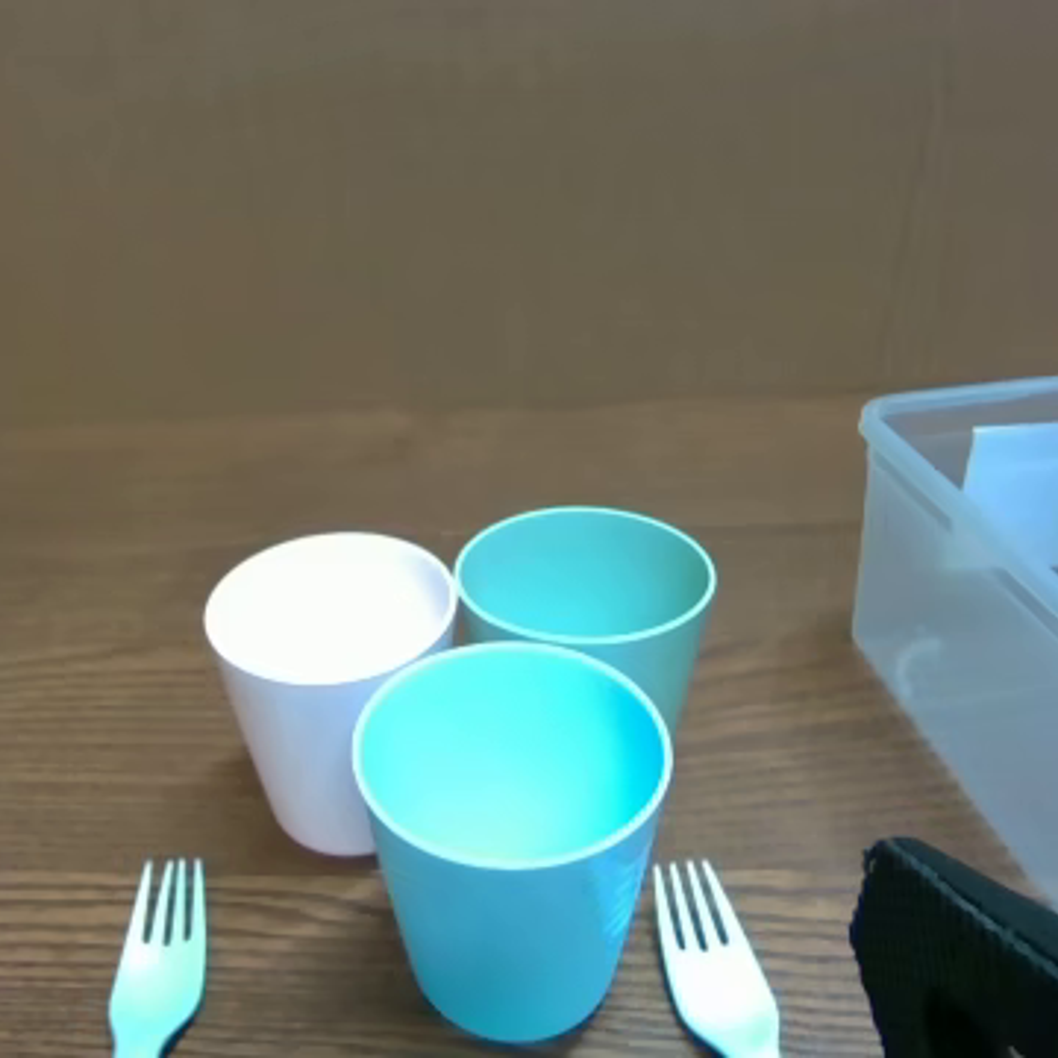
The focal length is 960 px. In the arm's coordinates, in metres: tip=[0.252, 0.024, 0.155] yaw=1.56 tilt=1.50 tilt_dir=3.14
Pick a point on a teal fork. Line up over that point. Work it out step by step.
Teal fork: at (163, 959)
Where the gripper would land: below the image
Error right in the image: about -0.077 m
Error up in the image: about 0.109 m
Image right, in the arm's axes = (cos(yaw), sin(yaw)) = (cos(1.56), sin(1.56)) = (0.011, 1.000)
Image up, in the arm's axes = (-sin(yaw), cos(yaw)) = (-1.000, 0.011)
Move = error right * image right + error up * image up = -0.077 * (0.011, 1.000) + 0.109 * (-1.000, 0.011) = (-0.110, -0.076) m
Goal = tip + move = (0.252, 0.024) + (-0.110, -0.076) = (0.142, -0.052) m
Length of the move = sqrt((-0.110)^2 + (-0.076)^2) = 0.134 m
Lined up before moving (within 0.02 m)? 0.134 >= 0.02, so no
